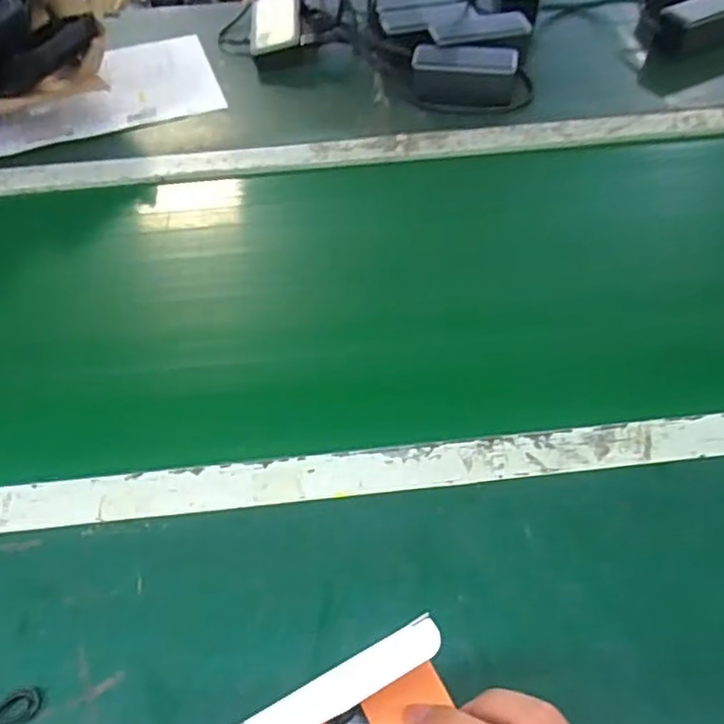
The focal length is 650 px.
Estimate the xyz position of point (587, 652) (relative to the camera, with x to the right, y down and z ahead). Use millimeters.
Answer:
(151, 194, 436)

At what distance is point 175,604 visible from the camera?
1.493 ft

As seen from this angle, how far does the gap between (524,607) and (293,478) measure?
0.20m

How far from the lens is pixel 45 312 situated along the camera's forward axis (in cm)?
93.6

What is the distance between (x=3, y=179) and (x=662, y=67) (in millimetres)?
852

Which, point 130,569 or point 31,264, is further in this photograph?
point 31,264

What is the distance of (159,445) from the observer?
1.07 meters

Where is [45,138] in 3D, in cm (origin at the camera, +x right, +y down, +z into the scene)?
(-40.3, -28.4, 82.9)

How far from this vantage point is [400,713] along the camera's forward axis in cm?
31.8

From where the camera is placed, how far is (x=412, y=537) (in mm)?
479

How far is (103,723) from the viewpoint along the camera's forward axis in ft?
1.34

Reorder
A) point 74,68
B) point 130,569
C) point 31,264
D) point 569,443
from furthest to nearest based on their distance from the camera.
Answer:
point 31,264 > point 74,68 > point 569,443 > point 130,569

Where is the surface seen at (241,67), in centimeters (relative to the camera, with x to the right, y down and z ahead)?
(-16.6, -40.3, 89.3)

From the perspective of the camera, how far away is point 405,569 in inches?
18.39

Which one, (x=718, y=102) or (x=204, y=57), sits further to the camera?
(x=204, y=57)

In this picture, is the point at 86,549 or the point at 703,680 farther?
the point at 86,549

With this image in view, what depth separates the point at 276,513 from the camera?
0.50m

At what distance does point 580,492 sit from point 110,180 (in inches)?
24.53

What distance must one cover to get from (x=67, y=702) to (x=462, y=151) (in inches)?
26.69

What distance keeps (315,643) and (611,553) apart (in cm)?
22.1

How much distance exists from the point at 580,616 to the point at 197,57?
859mm

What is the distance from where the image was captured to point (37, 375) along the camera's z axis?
0.97 metres

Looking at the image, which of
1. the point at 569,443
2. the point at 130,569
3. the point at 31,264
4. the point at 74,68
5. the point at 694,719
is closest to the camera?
the point at 694,719
